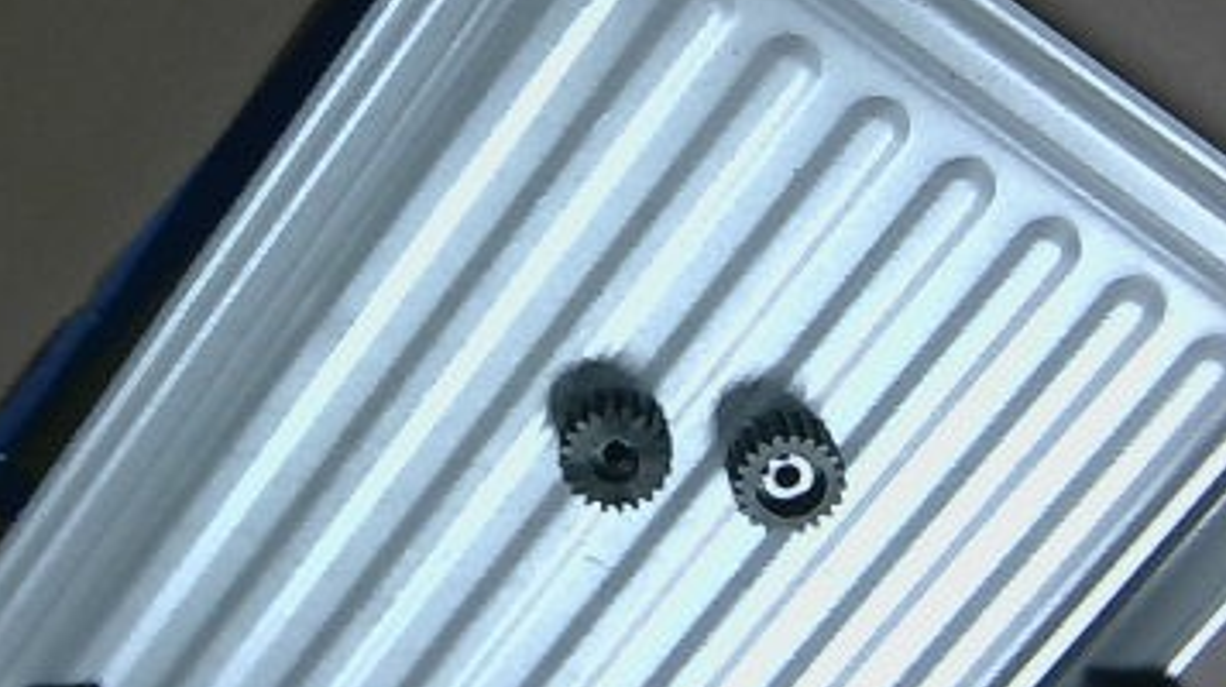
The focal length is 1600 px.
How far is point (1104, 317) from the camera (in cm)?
30.3
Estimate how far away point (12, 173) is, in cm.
30.7
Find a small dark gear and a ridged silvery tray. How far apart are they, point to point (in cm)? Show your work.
Small dark gear: pixel (784, 462), depth ≈ 30.2 cm
Ridged silvery tray: pixel (671, 118), depth ≈ 29.7 cm
Offset in the image plane ≈ 6.9 cm
Depth offset = 30.2 − 29.7 = 0.5 cm
Total distance = √(offset in the image plane² + depth offset²) = √(6.9² + 0.5²) = 6.9 cm
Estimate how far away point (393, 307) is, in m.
0.31
